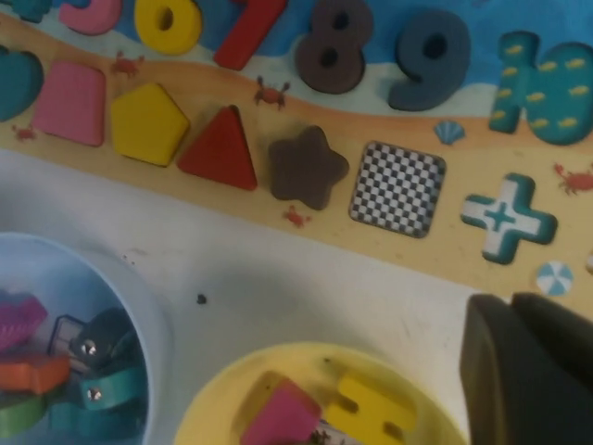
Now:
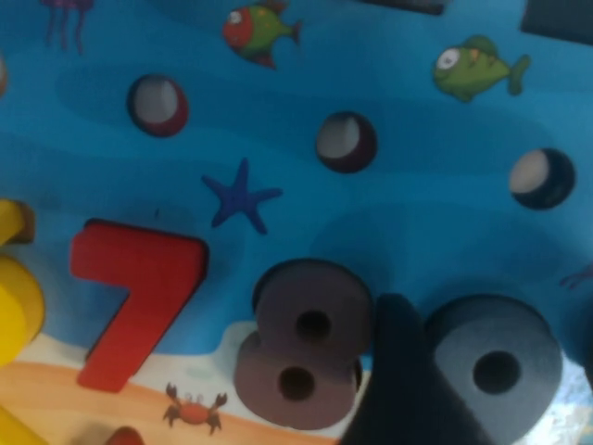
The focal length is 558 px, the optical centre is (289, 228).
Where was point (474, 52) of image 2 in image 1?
out of view
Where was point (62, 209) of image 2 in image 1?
out of view
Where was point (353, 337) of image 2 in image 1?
[360, 27]
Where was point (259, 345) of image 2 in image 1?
[311, 36]
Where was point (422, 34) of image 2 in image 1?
out of view
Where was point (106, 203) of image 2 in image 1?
out of view
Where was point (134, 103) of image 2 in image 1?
out of view
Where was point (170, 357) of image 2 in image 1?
[262, 58]
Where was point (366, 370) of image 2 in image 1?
[366, 62]
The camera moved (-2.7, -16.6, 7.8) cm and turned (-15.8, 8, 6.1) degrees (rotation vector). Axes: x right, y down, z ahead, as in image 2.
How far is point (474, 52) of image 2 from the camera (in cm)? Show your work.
Match in image 1: out of view, so can't triangulate
Estimated depth ≈ 10.5 cm
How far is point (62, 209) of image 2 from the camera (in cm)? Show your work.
Match in image 1: out of view, so can't triangulate
Estimated depth ≈ 12.3 cm
